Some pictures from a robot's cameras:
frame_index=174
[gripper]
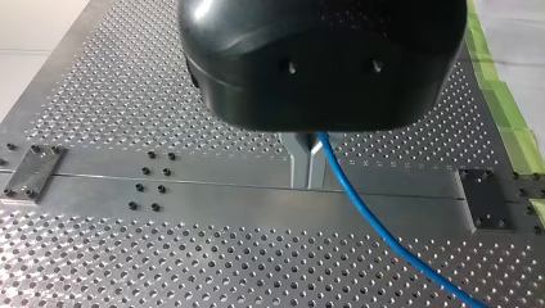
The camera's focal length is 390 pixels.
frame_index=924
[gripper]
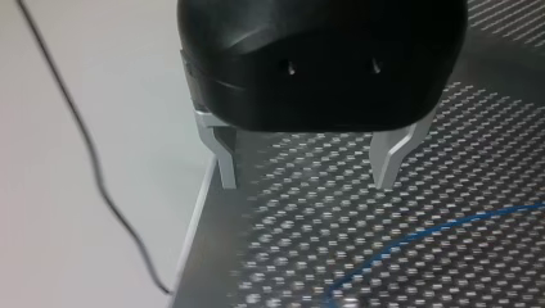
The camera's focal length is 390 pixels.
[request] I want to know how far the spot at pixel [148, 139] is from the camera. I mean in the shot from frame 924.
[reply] 42.1 cm
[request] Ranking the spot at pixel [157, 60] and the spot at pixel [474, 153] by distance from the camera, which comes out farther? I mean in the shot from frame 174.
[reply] the spot at pixel [157, 60]
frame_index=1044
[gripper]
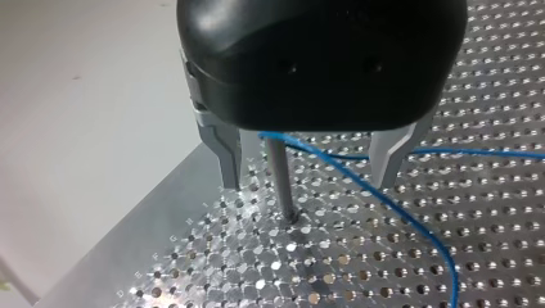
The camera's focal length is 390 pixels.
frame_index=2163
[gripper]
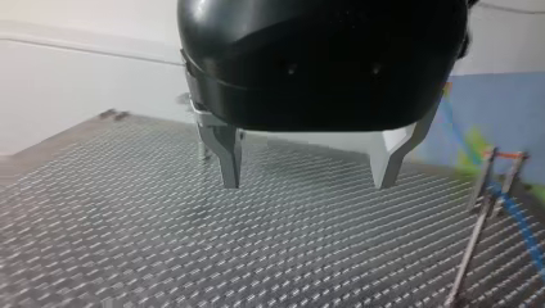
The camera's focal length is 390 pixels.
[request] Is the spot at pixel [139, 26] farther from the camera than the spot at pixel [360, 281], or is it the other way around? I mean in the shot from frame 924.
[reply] the spot at pixel [139, 26]
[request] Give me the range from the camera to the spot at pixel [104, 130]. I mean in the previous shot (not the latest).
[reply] 106.7 cm
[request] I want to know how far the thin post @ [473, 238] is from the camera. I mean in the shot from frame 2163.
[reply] 36.6 cm
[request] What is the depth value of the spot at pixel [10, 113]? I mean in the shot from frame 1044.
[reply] 113.2 cm
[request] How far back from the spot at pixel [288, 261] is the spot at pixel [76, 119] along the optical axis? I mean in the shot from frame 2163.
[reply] 94.4 cm
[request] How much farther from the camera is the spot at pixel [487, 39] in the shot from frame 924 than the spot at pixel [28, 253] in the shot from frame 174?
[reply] 15.3 cm
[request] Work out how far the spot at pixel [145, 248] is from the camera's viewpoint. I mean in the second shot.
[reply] 36.9 cm
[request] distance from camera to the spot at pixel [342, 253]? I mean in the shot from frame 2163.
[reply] 44.8 cm
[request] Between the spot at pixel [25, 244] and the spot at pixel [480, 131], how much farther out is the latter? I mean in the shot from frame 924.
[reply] 17.9 cm
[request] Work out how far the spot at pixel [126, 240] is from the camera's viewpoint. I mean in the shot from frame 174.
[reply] 48.8 cm
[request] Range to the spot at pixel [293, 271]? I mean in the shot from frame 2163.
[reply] 40.7 cm
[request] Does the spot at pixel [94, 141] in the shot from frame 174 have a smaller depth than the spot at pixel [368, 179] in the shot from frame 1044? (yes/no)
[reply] no
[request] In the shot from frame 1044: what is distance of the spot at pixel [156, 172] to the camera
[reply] 101.0 cm
